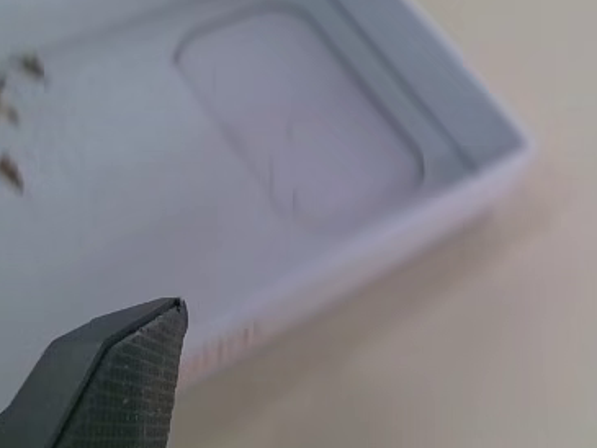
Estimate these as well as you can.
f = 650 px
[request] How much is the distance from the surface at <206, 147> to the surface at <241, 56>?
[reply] 3.7 centimetres.
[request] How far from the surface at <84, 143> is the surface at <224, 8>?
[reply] 6.5 centimetres.
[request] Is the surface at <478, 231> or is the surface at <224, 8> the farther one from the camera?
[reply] The surface at <224, 8>.
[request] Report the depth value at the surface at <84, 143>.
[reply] 18.9 centimetres.
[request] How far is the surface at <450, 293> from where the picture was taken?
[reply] 17.0 centimetres.
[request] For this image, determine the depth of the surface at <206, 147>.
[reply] 19.2 centimetres.
